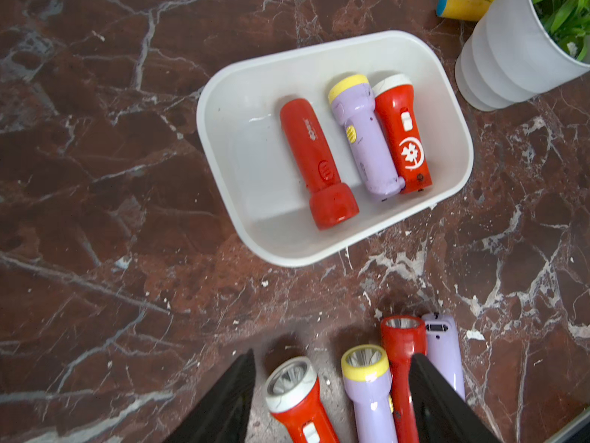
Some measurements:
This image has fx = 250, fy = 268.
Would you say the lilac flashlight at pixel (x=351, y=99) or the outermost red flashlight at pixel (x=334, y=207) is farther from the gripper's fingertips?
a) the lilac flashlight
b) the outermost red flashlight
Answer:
a)
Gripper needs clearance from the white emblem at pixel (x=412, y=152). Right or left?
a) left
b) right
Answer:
a)
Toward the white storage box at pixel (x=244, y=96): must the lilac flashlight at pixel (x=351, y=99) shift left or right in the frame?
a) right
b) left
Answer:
b)
